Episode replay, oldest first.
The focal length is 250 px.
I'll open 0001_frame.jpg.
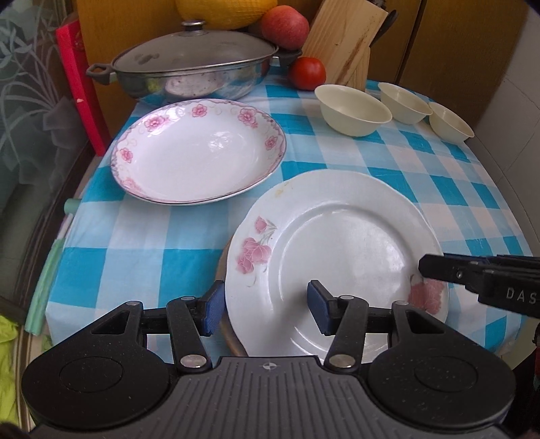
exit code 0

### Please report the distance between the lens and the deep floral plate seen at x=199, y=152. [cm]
26.9

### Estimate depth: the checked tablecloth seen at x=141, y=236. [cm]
20.5

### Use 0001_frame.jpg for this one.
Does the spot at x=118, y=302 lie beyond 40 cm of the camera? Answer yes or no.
No

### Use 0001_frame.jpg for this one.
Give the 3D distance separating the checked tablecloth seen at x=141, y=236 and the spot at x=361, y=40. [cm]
47.2

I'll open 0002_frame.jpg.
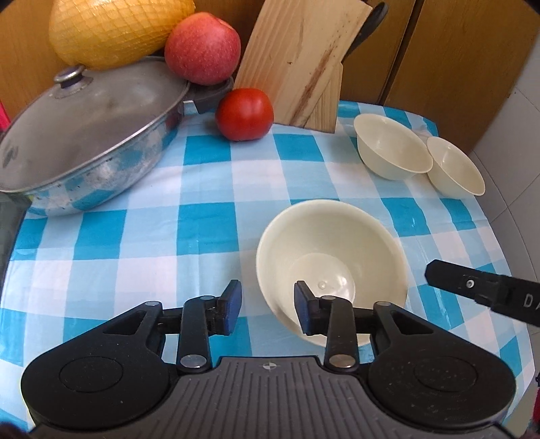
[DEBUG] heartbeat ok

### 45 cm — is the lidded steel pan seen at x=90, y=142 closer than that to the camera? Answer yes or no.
Yes

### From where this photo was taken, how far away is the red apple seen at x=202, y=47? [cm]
18.4

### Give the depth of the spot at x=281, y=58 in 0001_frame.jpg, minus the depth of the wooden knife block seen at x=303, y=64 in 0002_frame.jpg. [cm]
9.3

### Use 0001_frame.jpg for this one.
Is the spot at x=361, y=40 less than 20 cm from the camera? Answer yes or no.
No

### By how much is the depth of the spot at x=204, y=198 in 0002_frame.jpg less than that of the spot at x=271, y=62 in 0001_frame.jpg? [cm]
10.5

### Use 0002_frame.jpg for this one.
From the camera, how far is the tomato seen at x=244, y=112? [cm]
25.9

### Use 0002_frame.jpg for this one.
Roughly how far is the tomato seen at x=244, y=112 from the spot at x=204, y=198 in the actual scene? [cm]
10.6

